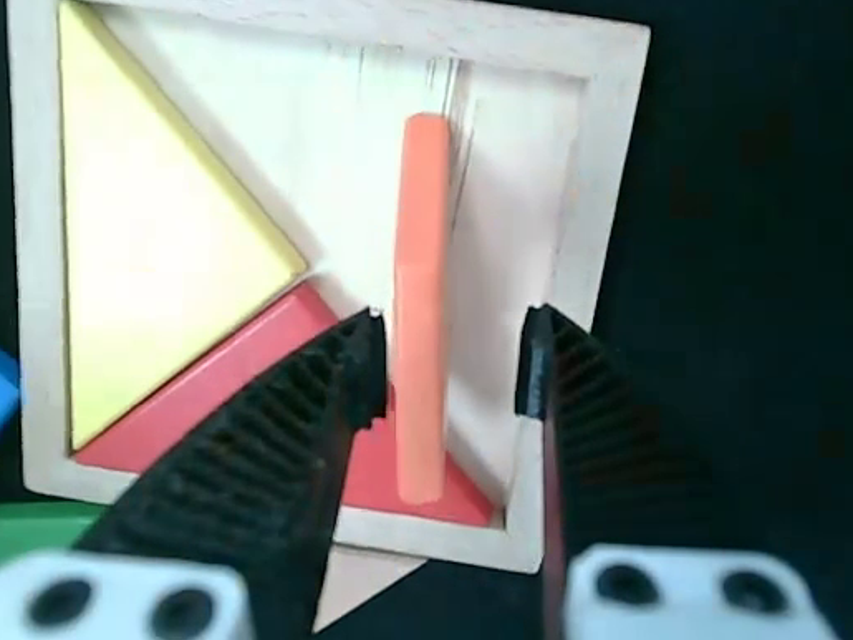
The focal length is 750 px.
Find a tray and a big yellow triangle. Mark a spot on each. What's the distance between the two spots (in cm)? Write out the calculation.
Tray: at (332, 4), depth ~ 14.3 cm
Big yellow triangle: at (149, 246), depth ~ 15.9 cm
Offset across the image ~ 6.2 cm
Depth offset = 15.9 - 14.3 = 1.6 cm
Total distance = sqrt(offset across the image**2 + depth offset**2) = sqrt(6.2**2 + 1.6**2) = 6.4 cm
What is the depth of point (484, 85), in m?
0.147
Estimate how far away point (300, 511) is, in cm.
8.7
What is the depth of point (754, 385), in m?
0.160
